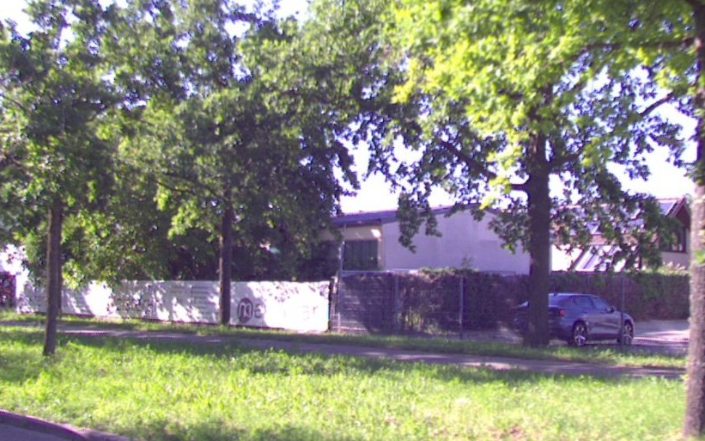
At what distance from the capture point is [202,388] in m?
11.4

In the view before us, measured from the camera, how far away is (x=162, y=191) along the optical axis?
30.7 m

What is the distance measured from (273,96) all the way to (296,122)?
2.85 meters

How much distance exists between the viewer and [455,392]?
10.9 meters

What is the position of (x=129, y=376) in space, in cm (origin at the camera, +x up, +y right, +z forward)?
(-222, -323, 1244)

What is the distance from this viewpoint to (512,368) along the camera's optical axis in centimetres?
1302

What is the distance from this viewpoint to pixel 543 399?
9.14m

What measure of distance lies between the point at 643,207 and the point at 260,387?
11.0 meters

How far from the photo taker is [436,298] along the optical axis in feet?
99.6

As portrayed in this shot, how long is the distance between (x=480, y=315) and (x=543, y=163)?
44.5 feet

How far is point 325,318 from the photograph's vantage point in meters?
28.2

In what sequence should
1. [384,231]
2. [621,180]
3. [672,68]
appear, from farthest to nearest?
[384,231] > [621,180] > [672,68]

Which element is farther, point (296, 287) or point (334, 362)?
point (296, 287)

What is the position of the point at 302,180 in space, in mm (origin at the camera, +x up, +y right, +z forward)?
(1068, -1354, 23700)

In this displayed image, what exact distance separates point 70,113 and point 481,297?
20269 mm

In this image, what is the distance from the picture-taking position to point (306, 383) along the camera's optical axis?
11151mm

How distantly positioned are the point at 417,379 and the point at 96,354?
7.06 metres

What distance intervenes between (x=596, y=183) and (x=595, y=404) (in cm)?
946

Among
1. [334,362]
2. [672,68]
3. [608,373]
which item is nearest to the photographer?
[672,68]

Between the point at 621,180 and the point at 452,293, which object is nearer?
the point at 621,180

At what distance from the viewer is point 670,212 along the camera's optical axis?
19261 millimetres

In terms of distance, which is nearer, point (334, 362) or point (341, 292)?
point (334, 362)

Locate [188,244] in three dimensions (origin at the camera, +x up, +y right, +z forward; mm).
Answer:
(-959, -6523, 34300)
